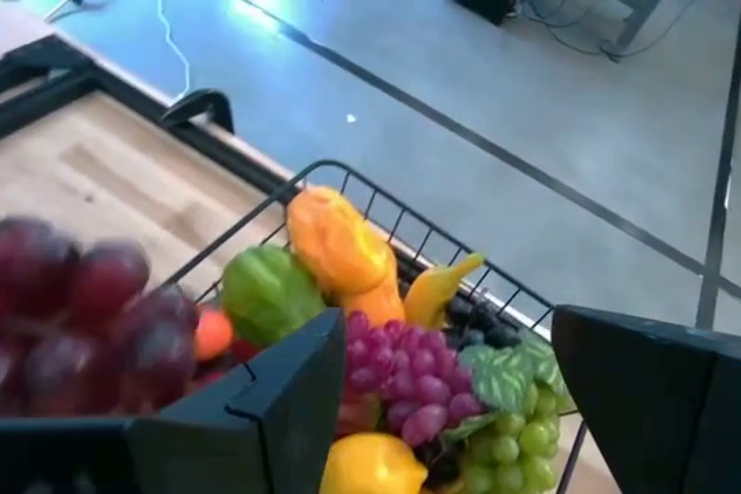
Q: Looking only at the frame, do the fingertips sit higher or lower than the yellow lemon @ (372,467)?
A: Higher
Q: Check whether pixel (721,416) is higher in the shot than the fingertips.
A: No
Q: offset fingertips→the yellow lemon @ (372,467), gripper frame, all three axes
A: Left by 3.3 cm, then down by 15.6 cm, then forward by 10.2 cm
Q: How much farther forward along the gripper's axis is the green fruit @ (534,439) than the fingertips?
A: Roughly 12.2 cm
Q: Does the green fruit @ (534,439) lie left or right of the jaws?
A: Right
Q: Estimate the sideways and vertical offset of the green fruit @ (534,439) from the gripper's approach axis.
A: Right by 6.7 cm, then down by 15.5 cm
